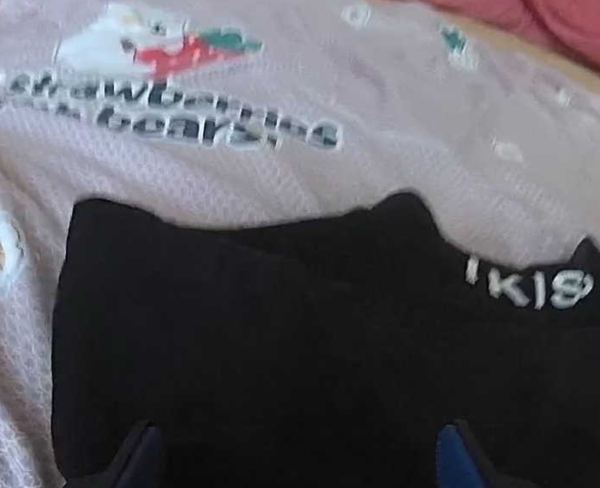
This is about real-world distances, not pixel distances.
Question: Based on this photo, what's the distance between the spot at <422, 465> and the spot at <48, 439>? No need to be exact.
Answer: 0.11 m

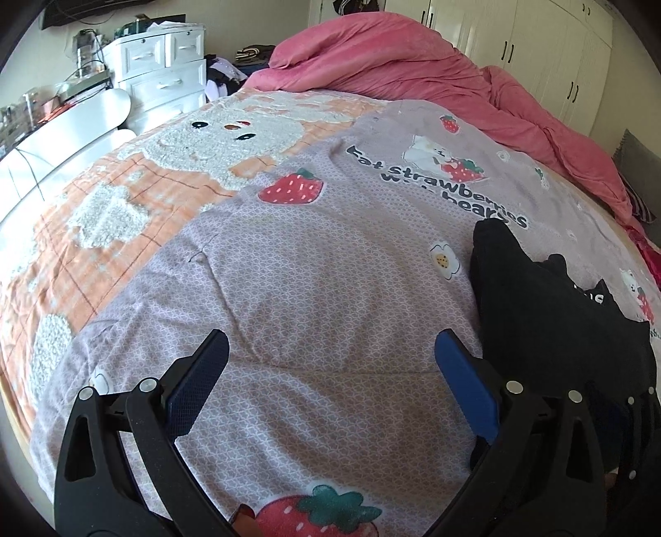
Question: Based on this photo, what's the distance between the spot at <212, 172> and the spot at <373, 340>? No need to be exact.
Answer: 0.25 m

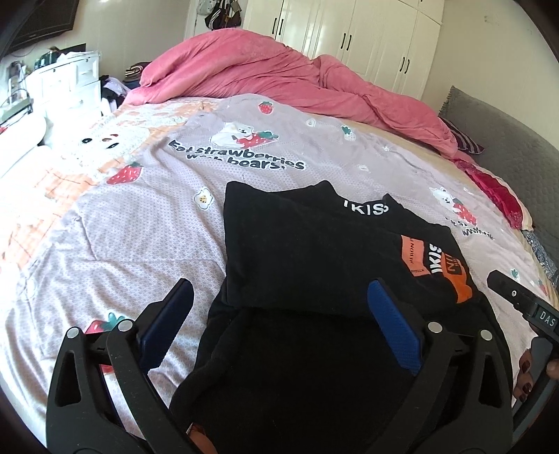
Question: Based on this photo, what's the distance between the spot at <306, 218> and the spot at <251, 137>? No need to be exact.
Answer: 0.28 m

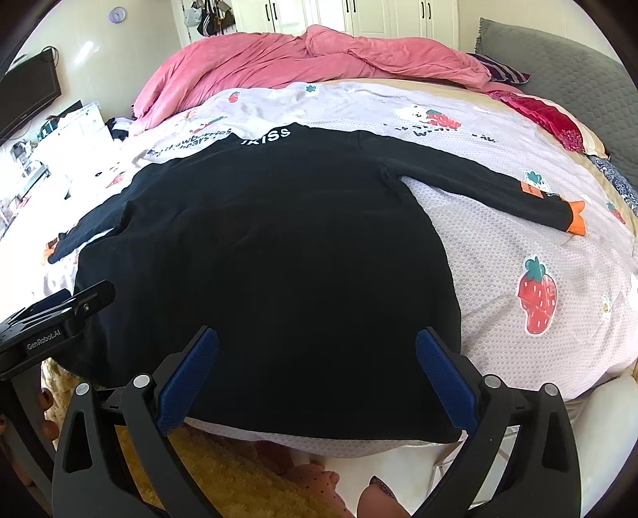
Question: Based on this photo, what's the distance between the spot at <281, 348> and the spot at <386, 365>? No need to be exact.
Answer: 0.07 m

